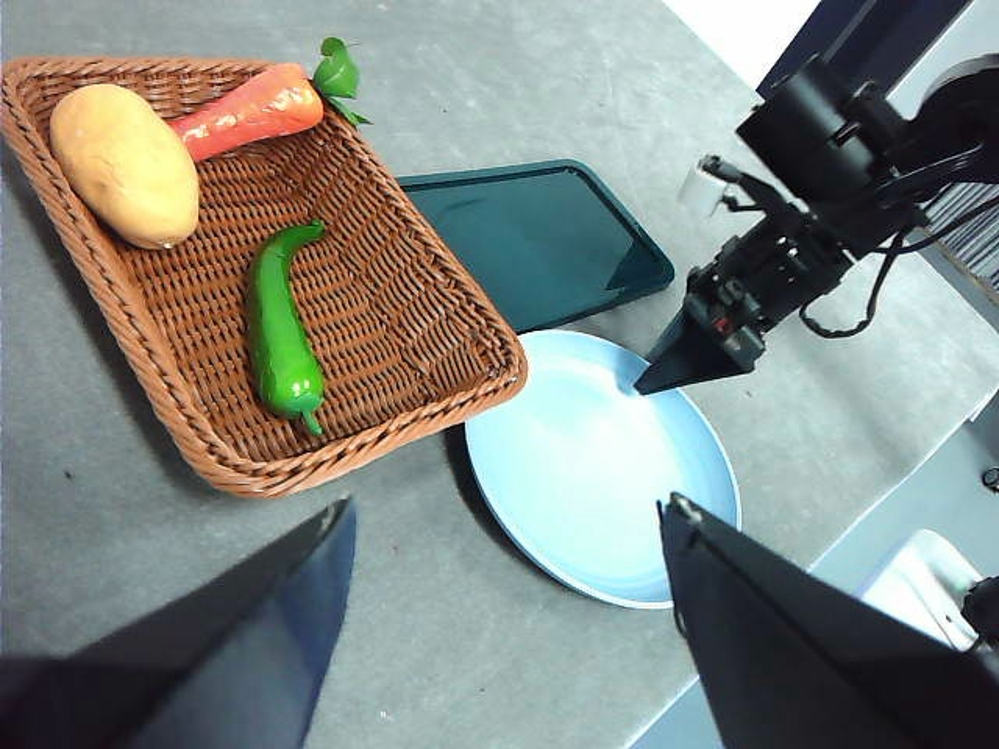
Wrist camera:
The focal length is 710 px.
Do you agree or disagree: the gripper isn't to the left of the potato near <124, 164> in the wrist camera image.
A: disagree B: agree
B
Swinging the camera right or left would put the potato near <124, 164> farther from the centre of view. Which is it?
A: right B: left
A
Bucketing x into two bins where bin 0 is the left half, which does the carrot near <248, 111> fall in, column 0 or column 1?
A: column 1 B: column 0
B
